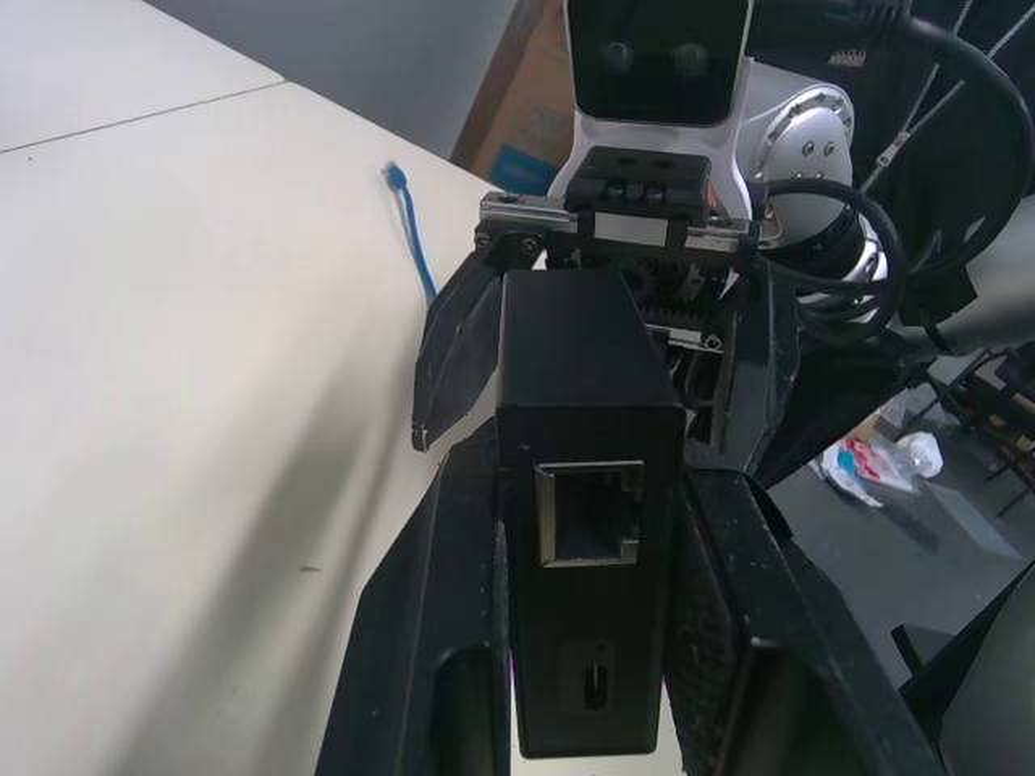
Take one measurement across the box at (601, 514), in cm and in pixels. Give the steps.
Physical size ≈ 2.0 cm
Opposite edges: (502, 514), (671, 514)
Size in the image = 671 - 502 = 169 px
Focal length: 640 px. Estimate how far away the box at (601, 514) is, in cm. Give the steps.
Distance from the camera = focal length · physical size / size in the image = 640 · 2.0 / 169 = 7.6 cm
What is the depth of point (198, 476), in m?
0.213
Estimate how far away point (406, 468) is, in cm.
26.1
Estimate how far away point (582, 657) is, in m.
0.081
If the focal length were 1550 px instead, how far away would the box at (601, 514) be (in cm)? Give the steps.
Distance from the camera = focal length · physical size / size in the image = 1550 · 2.0 / 169 = 18.3 cm
